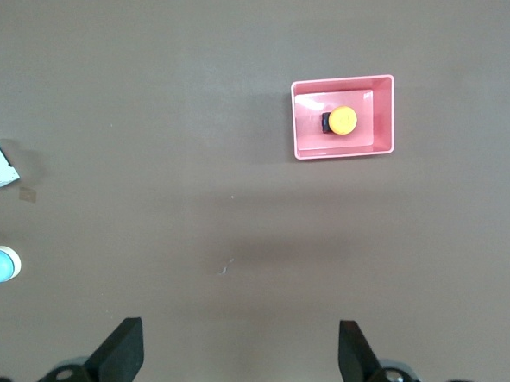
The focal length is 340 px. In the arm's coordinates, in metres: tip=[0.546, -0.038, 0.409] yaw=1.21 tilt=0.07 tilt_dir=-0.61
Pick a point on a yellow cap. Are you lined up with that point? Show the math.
Yellow cap: pixel (343, 119)
Where the gripper would land: (261, 199)
Error right in the picture ≈ 0.117 m
Error up in the picture ≈ 0.124 m
Picture right, in the arm's axes = (cos(yaw), sin(yaw)) = (cos(1.21), sin(1.21)) = (0.353, 0.936)
Picture up, in the arm's axes = (-sin(yaw), cos(yaw)) = (-0.936, 0.353)
Move = error right · picture right + error up · picture up = 0.117 · (0.353, 0.936) + 0.124 · (-0.936, 0.353) = (-0.075, 0.153) m
Goal = tip + move = (0.546, -0.038) + (-0.075, 0.153) = (0.471, 0.115) m
Length of the move = √((-0.075)² + 0.153²) = 0.170 m
Lined up (within 0.02 m)? 0.170 ≥ 0.02, so no
